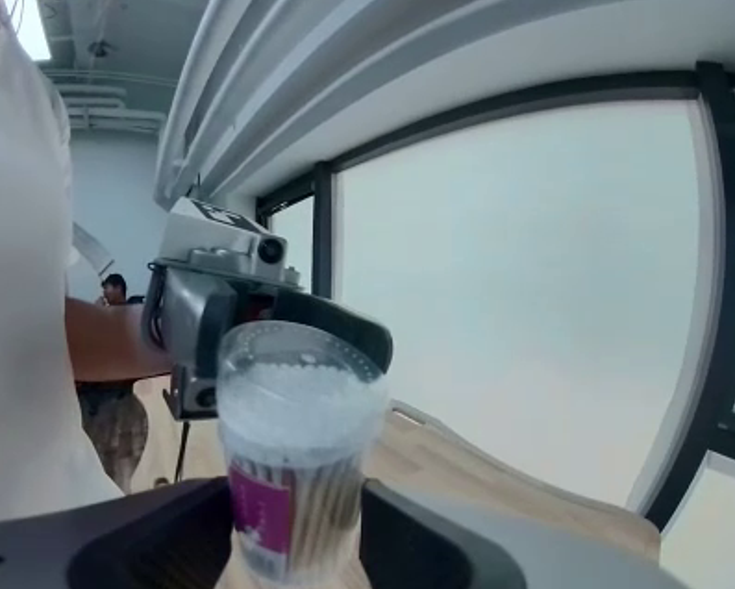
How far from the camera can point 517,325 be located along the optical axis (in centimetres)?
93.8

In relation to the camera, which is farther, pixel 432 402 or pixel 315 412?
pixel 432 402

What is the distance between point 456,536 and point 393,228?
1.34 m

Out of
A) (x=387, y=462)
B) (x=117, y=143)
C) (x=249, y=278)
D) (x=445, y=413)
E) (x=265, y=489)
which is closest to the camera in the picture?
(x=265, y=489)

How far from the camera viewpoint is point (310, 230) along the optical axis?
5.843 feet

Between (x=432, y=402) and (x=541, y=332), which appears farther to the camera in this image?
(x=432, y=402)

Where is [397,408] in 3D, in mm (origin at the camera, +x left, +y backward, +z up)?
(-102, -830, -348)

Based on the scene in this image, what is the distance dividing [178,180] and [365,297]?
2.00 metres

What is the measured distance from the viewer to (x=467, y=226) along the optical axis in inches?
42.27

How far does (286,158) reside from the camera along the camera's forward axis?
1.48 m

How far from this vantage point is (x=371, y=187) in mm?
1429

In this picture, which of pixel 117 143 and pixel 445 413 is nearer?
pixel 445 413

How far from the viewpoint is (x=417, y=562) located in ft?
0.18

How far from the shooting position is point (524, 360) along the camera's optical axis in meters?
0.91

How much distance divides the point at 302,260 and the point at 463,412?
1351mm

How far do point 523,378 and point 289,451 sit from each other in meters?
1.04

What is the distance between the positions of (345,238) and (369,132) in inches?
22.13

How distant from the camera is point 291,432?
6.7 centimetres

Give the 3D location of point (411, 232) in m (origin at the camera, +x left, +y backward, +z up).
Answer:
(-0.197, -1.261, 0.272)

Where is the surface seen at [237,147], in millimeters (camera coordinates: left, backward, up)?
(836, -1729, 1053)

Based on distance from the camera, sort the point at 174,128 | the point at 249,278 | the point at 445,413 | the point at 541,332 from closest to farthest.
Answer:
the point at 249,278
the point at 541,332
the point at 445,413
the point at 174,128

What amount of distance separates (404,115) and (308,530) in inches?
51.50

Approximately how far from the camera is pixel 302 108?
1.25 meters
